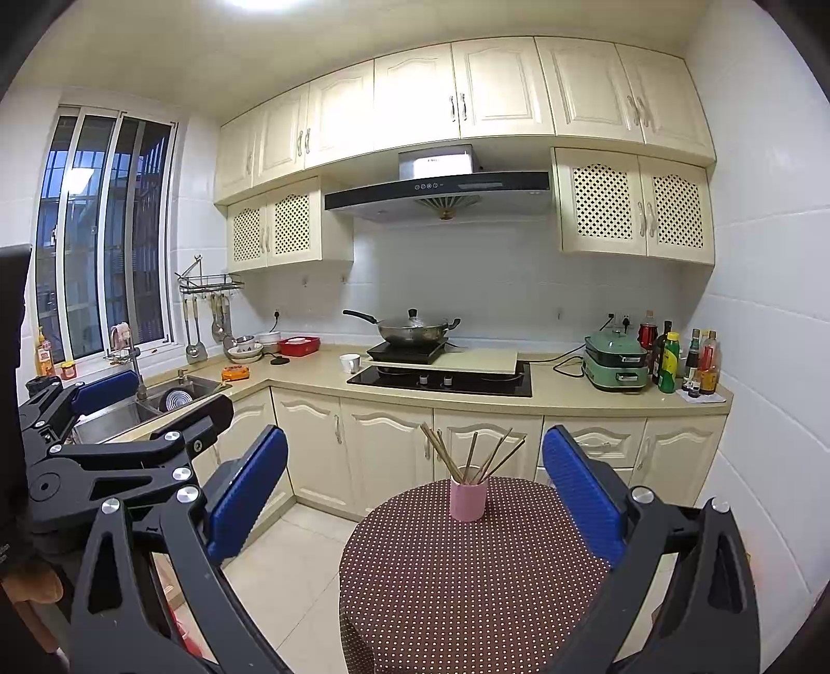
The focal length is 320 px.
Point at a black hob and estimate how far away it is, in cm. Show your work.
Location: (393, 377)
Edges: (350, 378), (530, 378)
Size in pixels = 530 − 350 = 180 px
Real size ≈ 75.1 cm
Depth = focal length × real size / size in pixels = 320 × 75.1 / 180 = 133.5 cm
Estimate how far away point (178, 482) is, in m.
0.07
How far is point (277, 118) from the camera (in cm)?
125.5
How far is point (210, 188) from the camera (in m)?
1.45
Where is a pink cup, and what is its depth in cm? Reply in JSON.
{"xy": [468, 499], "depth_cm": 59.1}
